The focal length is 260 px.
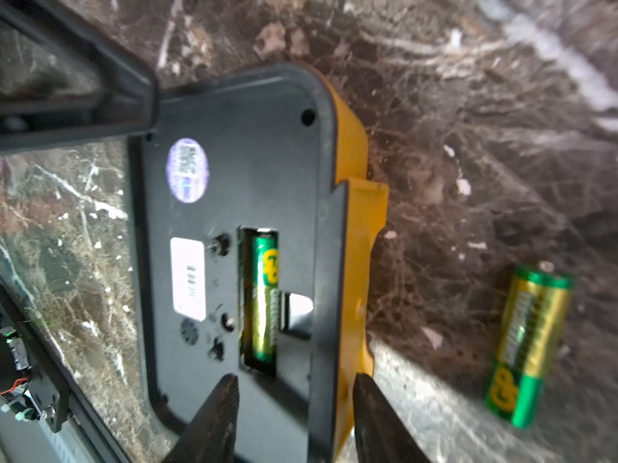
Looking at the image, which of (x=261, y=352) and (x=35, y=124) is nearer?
(x=35, y=124)

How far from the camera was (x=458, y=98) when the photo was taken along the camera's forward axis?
0.093 m

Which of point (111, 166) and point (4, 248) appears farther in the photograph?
point (4, 248)

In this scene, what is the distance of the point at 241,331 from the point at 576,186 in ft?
0.388

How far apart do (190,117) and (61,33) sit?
0.039m

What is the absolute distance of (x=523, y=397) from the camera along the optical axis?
0.276 feet

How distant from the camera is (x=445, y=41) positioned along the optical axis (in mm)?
93

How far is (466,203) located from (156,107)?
4.19 inches

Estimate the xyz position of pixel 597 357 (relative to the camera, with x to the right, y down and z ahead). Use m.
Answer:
(0.090, 0.037, 0.086)

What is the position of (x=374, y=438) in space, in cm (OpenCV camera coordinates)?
(1.8, 5.3, 7.2)

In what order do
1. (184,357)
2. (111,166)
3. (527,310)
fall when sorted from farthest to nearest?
(111,166), (184,357), (527,310)

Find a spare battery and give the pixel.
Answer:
(527, 345)

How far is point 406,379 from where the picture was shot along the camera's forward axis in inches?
4.39

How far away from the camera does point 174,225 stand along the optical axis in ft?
0.354

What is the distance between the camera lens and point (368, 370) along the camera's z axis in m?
0.108

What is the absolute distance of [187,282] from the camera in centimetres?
10.9

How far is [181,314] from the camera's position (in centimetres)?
11.3

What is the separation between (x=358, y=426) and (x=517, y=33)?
0.413ft
